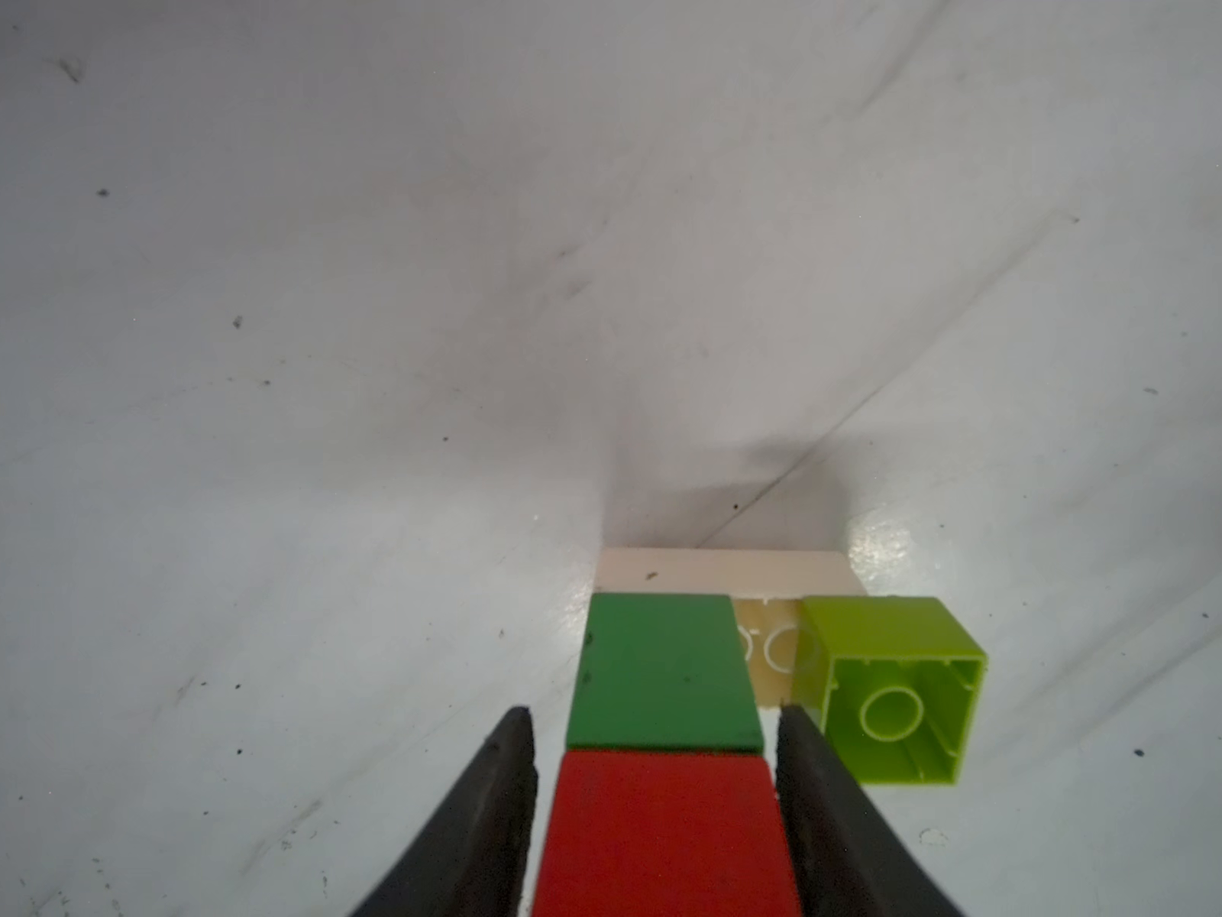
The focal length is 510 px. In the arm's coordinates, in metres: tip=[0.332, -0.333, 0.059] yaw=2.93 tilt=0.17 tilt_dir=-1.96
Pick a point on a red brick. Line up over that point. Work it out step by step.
Red brick: at (662, 833)
Where the gripper would land: (654, 591)
Gap right in the image: about -0.001 m
Gap up in the image: about 0.013 m (as if seen from straight overhead; perspective puts the point's pixel below the landing spot)
Image right, in the arm's axes = (cos(yaw), sin(yaw)) = (cos(2.93), sin(2.93)) = (-0.978, 0.210)
Image up, in the arm's axes = (-sin(yaw), cos(yaw)) = (-0.210, -0.978)
Move = gap right * image right + gap up * image up = -0.001 * (-0.978, 0.210) + 0.013 * (-0.210, -0.978) = (-0.002, -0.013) m
New position = tip + move = (0.332, -0.333) + (-0.002, -0.013) = (0.330, -0.346) m
Length of the move = sqrt((-0.002)^2 + (-0.013)^2) = 0.013 m
Lined up to begin with (within 0.02 m)? 0.013 < 0.02, so yes
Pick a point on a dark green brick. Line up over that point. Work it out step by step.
Dark green brick: at (662, 675)
Where the gripper would land: (654, 591)
Gap right in the image: about 0.000 m
Gap up in the image: about 0.013 m (as if seen from straight overhead; perspective puts the point's pixel below the landing spot)
Image right, in the arm's axes = (cos(yaw), sin(yaw)) = (cos(2.93), sin(2.93)) = (-0.978, 0.210)
Image up, in the arm's axes = (-sin(yaw), cos(yaw)) = (-0.210, -0.978)
Move = gap right * image right + gap up * image up = 0.000 * (-0.978, 0.210) + 0.013 * (-0.210, -0.978) = (-0.003, -0.013) m
New position = tip + move = (0.332, -0.333) + (-0.003, -0.013) = (0.329, -0.346) m
Length of the move = sqrt((-0.003)^2 + (-0.013)^2) = 0.013 m
Lined up to begin with (within 0.02 m)? 0.013 < 0.02, so yes
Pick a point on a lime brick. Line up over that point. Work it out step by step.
Lime brick: at (891, 682)
Where the gripper would land: (654, 591)
Gap right in the image: about 0.045 m
Gap up in the image: about 0.007 m (as if seen from straight overhead; perspective puts the point's pixel below the landing spot)
Image right, in the arm's axes = (cos(yaw), sin(yaw)) = (cos(2.93), sin(2.93)) = (-0.978, 0.210)
Image up, in the arm's axes = (-sin(yaw), cos(yaw)) = (-0.210, -0.978)
Move = gap right * image right + gap up * image up = 0.045 * (-0.978, 0.210) + 0.007 * (-0.210, -0.978) = (-0.045, 0.003) m
New position = tip + move = (0.332, -0.333) + (-0.045, 0.003) = (0.287, -0.330) m
Length of the move = sqrt((-0.045)^2 + 0.003^2) = 0.045 m
Lined up to begin with (within 0.02 m)? 0.045 >= 0.02, so no
